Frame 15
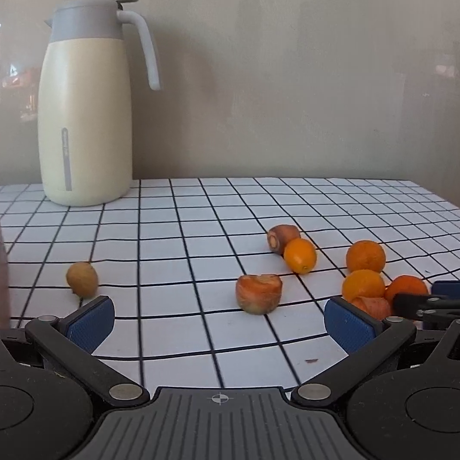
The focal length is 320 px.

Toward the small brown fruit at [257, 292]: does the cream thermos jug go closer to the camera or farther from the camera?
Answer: Closer.
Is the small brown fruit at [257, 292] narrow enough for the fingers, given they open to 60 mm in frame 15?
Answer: Yep.
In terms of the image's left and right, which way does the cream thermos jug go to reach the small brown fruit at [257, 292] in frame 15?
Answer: Right.
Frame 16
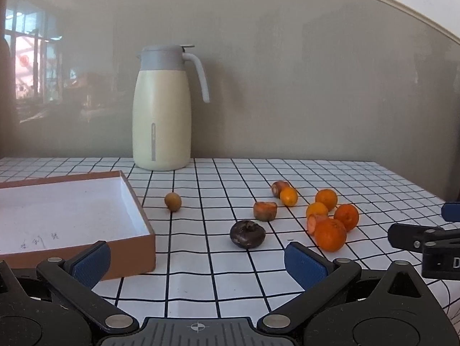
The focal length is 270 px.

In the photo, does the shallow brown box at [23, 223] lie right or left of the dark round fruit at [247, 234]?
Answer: Left.
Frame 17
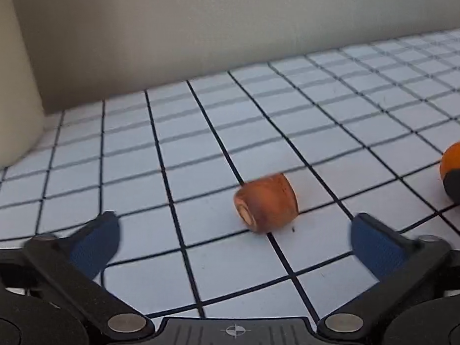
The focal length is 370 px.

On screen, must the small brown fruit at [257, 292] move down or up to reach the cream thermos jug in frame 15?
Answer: Up.
